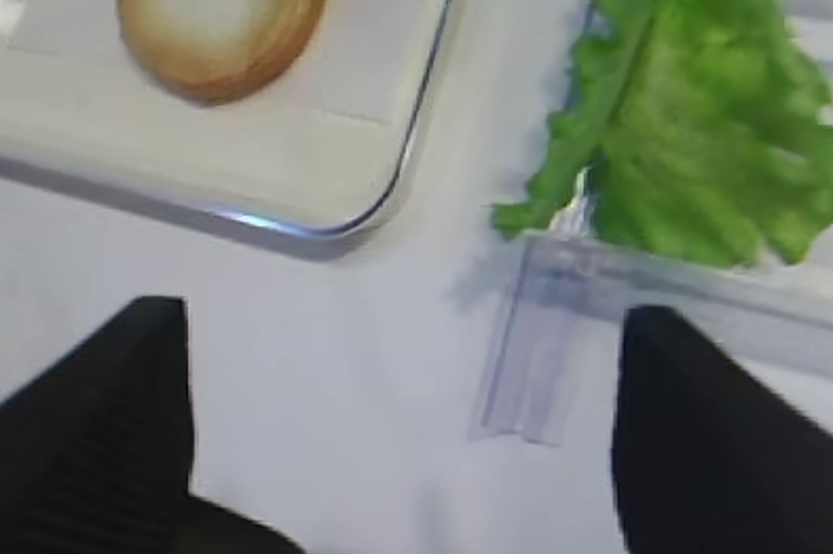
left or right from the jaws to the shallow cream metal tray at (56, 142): Left.
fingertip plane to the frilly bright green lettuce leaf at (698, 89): 5 in.
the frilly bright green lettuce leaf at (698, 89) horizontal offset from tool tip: Right: 3 in.
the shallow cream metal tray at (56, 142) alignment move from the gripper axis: Left: 6 in, down: 4 in.
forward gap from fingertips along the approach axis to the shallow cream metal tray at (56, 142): 12 in.
